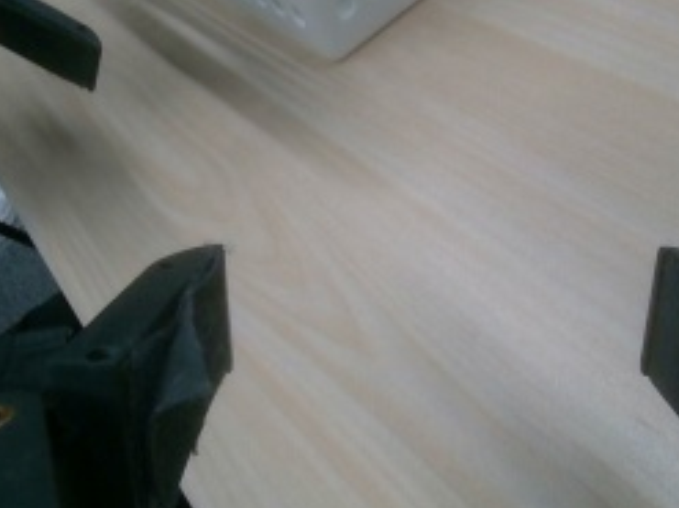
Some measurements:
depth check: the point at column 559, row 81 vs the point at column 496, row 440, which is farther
the point at column 559, row 81
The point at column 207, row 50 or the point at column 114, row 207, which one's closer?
the point at column 114, row 207
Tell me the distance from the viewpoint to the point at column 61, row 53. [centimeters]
around 23.5 cm
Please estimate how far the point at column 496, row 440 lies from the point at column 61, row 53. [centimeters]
around 21.1 cm
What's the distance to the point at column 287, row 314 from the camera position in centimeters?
around 18.6 cm
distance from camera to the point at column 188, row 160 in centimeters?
around 24.6 cm
